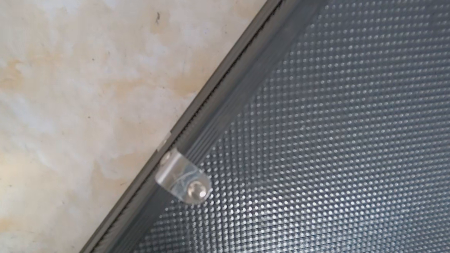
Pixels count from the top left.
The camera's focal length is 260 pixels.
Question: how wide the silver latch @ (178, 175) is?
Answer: Close to 1 centimeter.

